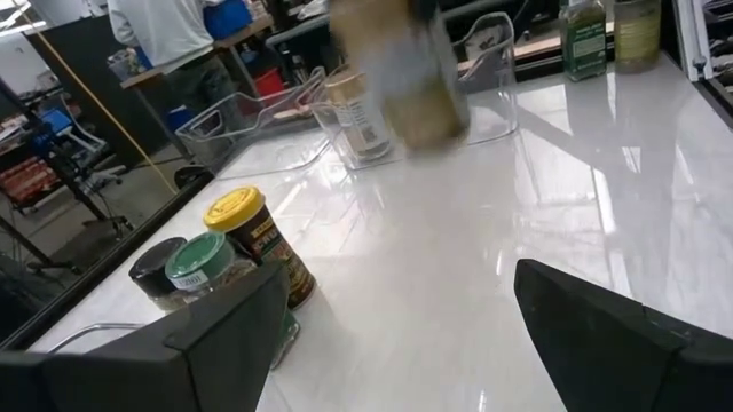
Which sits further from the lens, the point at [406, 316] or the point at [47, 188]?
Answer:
the point at [47, 188]
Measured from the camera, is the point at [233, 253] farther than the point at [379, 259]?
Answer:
no
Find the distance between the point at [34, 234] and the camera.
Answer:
11.3 ft
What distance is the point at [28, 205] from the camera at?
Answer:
11.1 ft
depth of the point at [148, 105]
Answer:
11.4 ft
